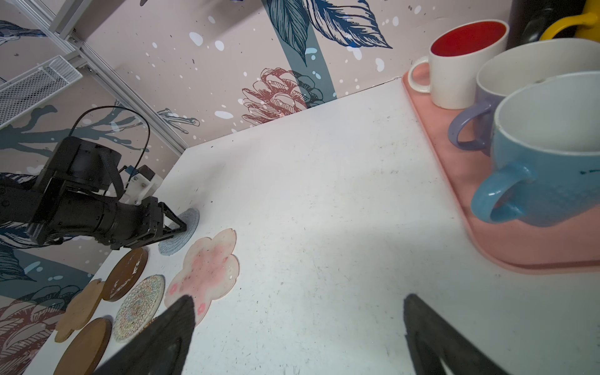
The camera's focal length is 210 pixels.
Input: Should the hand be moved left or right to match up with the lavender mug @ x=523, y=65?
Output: Right.
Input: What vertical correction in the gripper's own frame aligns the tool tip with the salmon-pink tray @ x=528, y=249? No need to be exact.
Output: The TCP, moving up or down in the end effector's frame to center on the salmon-pink tray @ x=528, y=249, needs to go 5 centimeters down.
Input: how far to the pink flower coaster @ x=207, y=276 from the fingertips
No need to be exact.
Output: 32 centimeters.
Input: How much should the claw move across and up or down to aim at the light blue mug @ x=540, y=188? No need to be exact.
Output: Right 18 centimeters, up 1 centimeter.
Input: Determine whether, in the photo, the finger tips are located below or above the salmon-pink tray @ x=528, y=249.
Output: In the photo, the finger tips are below the salmon-pink tray @ x=528, y=249.
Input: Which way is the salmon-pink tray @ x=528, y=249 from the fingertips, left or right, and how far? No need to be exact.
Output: Right 21 centimeters.
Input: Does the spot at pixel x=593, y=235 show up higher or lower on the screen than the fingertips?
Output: The spot at pixel x=593, y=235 is higher in the picture.
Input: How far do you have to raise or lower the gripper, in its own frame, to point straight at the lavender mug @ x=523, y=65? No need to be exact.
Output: The up/down move of the end effector in its own frame that lines it up with the lavender mug @ x=523, y=65 is 9 centimeters up.
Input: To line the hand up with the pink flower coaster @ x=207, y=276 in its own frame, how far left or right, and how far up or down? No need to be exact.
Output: Move the gripper 15 centimeters to the left and 20 centimeters down.
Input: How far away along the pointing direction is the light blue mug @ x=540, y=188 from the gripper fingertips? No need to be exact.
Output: 7 centimeters.
